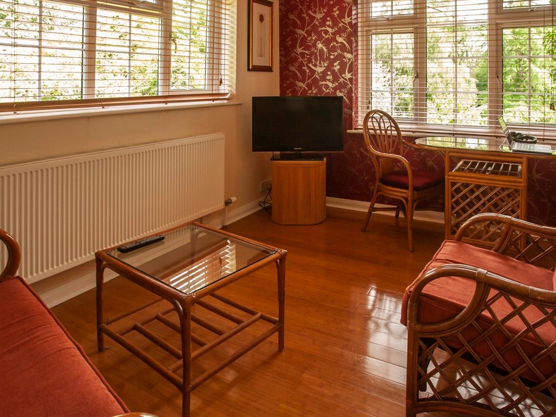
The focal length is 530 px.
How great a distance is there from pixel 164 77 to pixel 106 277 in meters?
1.39

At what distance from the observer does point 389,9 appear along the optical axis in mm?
4381

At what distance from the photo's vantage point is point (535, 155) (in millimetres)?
3136

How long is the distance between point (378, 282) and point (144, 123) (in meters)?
1.75

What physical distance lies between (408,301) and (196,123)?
2.38m

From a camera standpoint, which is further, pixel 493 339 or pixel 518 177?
pixel 518 177

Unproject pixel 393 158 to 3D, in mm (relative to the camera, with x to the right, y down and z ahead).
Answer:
(863, -373, 3929)

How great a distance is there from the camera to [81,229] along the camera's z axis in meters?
2.81

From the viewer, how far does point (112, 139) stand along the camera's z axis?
3.06 meters

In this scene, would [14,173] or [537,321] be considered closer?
[537,321]

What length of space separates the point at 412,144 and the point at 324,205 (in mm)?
973

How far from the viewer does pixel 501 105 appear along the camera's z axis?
407 centimetres

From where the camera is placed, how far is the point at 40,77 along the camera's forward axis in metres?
2.71

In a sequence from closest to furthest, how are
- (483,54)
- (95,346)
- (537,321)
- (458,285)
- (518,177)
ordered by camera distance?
(537,321) < (458,285) < (95,346) < (518,177) < (483,54)

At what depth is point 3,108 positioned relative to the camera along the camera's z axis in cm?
252

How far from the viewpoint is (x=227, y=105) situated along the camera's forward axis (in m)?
4.14

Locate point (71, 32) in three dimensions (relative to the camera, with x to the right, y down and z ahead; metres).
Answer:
(-1.12, -0.96, 2.84)

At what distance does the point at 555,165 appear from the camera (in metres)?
3.84

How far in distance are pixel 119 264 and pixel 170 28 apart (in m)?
2.04

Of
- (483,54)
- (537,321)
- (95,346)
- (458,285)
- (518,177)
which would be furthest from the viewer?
(483,54)

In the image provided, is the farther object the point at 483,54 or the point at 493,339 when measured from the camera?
the point at 483,54

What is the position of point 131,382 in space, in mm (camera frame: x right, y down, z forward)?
(-591, 702, 2103)

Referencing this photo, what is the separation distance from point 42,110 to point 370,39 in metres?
2.87
